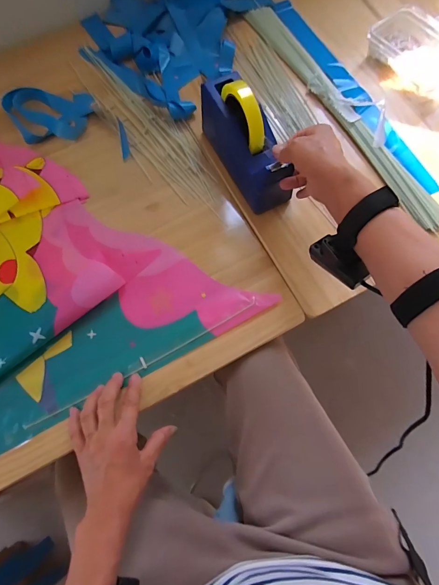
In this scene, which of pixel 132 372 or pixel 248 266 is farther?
pixel 248 266

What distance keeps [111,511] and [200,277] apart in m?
0.32

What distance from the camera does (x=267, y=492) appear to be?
0.41 m

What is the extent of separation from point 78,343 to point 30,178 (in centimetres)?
29.6

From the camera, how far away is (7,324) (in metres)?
0.47

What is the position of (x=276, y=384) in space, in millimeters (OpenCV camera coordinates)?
(80, 128, 442)

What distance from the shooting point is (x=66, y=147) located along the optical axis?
1.898 ft

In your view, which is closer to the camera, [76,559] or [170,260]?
[76,559]

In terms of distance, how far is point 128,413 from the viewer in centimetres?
40.6

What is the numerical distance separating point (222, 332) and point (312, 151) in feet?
0.87

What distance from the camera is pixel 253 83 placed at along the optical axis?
0.62 meters

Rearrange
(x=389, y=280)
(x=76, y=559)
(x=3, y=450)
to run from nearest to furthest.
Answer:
(x=389, y=280), (x=76, y=559), (x=3, y=450)

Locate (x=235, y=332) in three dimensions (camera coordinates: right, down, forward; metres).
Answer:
(0.024, 0.060, 0.473)

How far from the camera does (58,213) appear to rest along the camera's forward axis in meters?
0.54

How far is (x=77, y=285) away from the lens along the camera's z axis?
0.47m

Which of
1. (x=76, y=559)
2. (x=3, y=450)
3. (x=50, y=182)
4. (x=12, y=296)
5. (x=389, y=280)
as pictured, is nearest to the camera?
(x=389, y=280)

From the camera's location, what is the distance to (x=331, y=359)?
96.0cm

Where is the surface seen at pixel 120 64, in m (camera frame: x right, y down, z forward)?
(-0.193, -0.444, 0.622)

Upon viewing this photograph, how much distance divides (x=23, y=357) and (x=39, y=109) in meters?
0.45

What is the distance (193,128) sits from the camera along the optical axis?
586 mm

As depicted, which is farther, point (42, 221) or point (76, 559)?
point (42, 221)

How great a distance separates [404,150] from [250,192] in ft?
1.01

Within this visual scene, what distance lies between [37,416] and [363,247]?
46.9cm
